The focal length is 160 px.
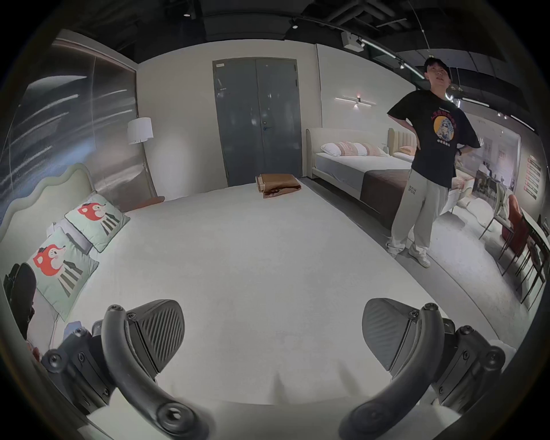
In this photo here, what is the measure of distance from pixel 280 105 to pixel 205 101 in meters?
1.268

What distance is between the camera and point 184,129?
83.55 inches

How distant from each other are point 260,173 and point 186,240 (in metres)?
2.430

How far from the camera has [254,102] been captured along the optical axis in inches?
88.31

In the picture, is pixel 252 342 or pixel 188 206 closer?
pixel 252 342

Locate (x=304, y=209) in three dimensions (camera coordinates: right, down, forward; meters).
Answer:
(0.159, -0.063, 0.874)

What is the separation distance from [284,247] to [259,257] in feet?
0.340

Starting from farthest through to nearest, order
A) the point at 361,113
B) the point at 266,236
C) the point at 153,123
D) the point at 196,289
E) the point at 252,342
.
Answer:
the point at 361,113 > the point at 153,123 > the point at 266,236 > the point at 196,289 > the point at 252,342

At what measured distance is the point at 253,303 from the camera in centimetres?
42.2

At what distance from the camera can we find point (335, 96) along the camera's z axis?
2.430 metres

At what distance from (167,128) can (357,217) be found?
10.142 feet

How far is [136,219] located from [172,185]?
1846 mm

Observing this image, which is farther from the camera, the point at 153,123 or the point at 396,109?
the point at 153,123

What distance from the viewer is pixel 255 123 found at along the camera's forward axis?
7.979 feet

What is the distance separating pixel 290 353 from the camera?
0.957 ft

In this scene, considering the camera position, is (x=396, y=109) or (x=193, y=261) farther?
(x=396, y=109)

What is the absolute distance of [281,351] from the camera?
0.299m

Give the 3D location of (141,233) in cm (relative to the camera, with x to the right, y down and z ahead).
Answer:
(-81.5, 7.7, 77.2)

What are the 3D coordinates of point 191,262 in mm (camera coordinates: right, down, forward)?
(-324, 161, 566)

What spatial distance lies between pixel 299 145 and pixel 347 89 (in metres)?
1.668

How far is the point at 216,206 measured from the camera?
0.988 m

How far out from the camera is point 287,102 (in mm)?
2357

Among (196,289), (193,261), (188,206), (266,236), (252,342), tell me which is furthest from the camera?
(188,206)
